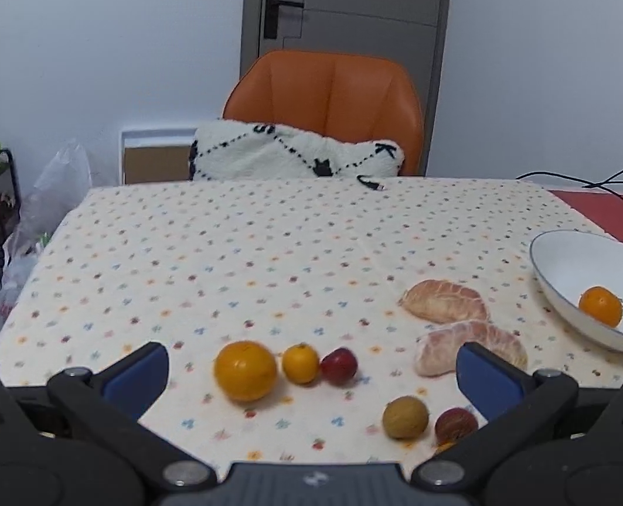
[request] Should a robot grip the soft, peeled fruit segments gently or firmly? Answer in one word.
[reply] Gently
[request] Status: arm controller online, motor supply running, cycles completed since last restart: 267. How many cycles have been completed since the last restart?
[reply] The arm has completed 267 cycles since the last restart.
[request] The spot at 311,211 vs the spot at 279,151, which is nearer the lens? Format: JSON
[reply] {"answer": "spot at 311,211"}
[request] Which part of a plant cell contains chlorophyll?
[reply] The chloroplast
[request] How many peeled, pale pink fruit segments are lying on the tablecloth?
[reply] Two segments
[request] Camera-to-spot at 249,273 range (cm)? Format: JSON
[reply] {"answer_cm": 39.1}
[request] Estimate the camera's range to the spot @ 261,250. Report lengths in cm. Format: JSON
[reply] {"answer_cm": 42.8}
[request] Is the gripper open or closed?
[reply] The gripper is open.
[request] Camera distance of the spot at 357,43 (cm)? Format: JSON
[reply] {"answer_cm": 167.2}
